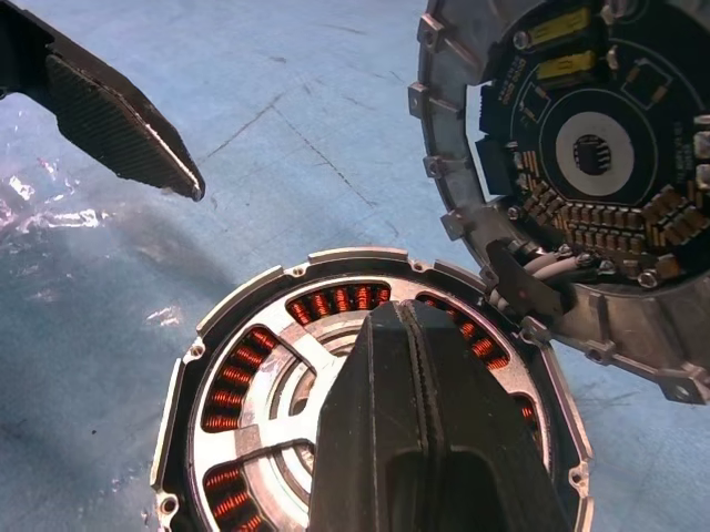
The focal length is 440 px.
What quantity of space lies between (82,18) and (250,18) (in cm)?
11.2

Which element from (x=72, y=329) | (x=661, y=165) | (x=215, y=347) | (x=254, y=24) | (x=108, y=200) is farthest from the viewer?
(x=254, y=24)

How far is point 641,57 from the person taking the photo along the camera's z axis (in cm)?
6.3

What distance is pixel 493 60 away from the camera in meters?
0.08

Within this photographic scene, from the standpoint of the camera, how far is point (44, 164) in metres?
0.19

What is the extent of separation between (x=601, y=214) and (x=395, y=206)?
4.26 inches

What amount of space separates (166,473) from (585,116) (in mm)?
105

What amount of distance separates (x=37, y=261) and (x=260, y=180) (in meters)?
0.09

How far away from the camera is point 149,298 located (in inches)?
5.91

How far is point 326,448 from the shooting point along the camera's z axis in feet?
0.22

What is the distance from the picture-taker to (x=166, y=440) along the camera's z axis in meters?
0.09

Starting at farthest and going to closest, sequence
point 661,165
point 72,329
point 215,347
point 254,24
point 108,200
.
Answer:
point 254,24 → point 108,200 → point 72,329 → point 215,347 → point 661,165

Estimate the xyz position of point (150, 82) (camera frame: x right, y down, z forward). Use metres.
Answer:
(-0.111, -0.102, 0.240)

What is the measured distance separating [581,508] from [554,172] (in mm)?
66

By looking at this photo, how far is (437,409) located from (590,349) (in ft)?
0.16

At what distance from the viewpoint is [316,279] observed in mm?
119

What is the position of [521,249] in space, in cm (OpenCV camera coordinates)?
(4.0, -0.4, 10.0)

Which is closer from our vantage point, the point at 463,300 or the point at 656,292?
the point at 656,292

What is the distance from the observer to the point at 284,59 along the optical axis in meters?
0.26

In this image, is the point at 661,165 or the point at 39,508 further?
the point at 39,508

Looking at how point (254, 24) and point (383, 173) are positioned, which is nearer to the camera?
point (383, 173)

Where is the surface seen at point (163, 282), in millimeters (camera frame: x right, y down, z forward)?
(-66, 5, 155)

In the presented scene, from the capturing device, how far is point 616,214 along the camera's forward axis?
0.257 ft
